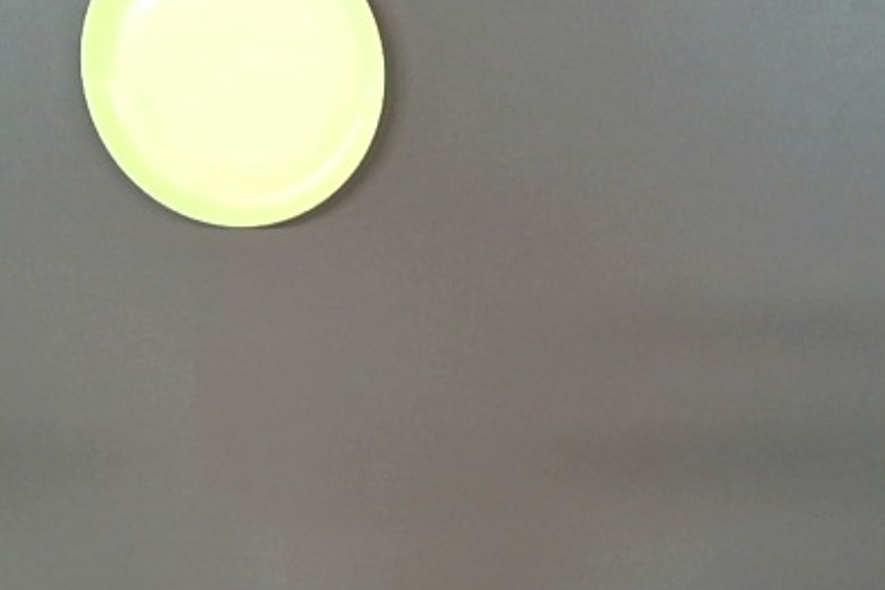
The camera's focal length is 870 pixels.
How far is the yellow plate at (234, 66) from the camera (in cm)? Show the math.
Physical size: about 18.6 cm
Edges: (81, 67), (385, 67)
Size in the image = 385 - 81 = 304 px
Distance from the camera = focal length * physical size / size in the image = 870 * 18.6 / 304 = 53.2 cm
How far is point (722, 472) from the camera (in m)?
0.64
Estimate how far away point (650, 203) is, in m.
0.57
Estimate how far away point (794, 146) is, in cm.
56.3
